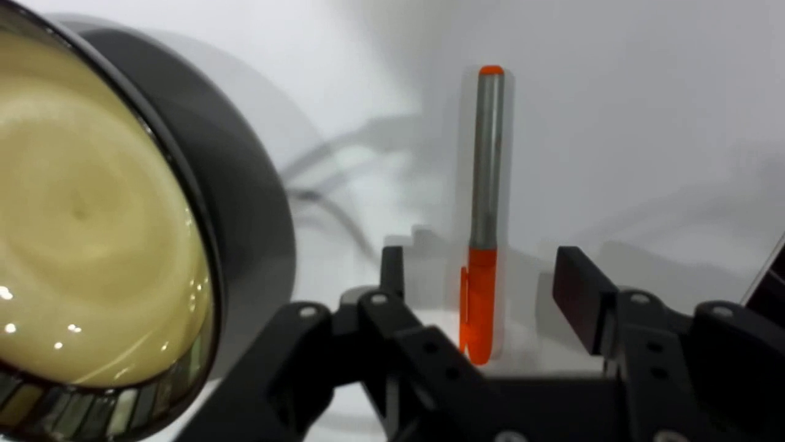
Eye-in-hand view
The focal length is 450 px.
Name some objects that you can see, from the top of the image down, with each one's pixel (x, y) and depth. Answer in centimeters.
1. orange and gray pen: [478, 277]; 20.5 cm
2. cream ceramic bowl: [110, 307]; 23.3 cm

